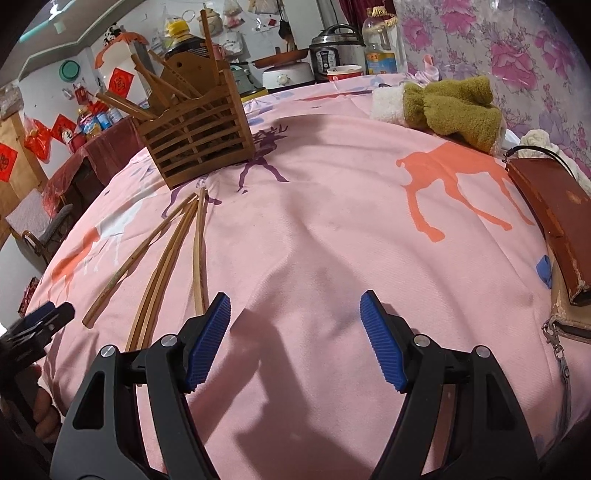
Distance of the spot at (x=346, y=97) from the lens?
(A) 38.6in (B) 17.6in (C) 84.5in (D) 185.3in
(B)
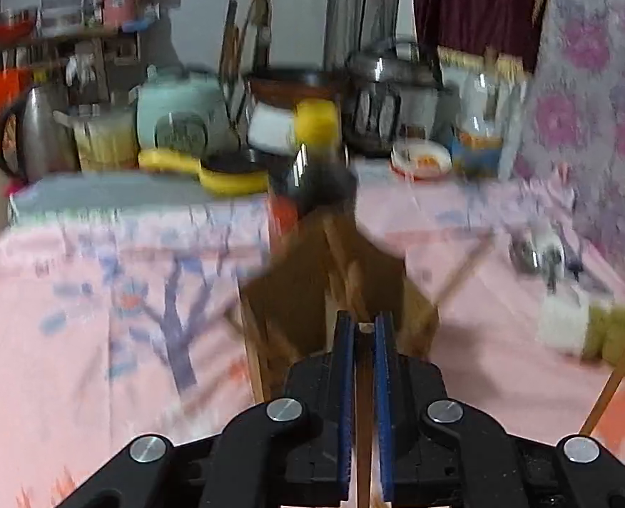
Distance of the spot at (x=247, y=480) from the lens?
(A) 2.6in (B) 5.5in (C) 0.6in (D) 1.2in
(A)
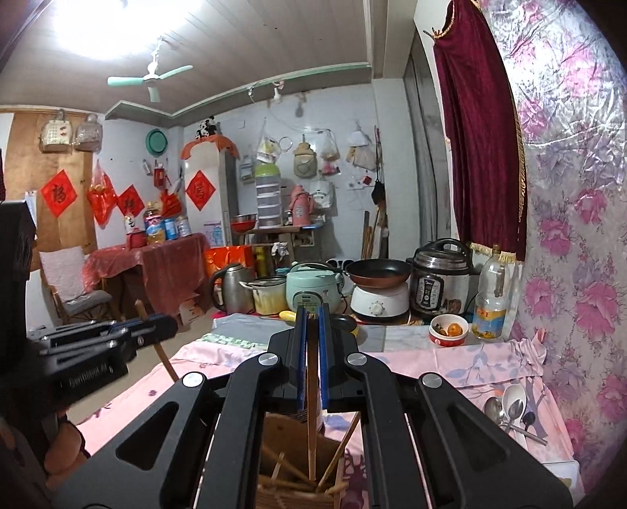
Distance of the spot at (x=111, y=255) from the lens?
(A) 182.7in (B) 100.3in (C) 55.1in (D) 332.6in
(C)
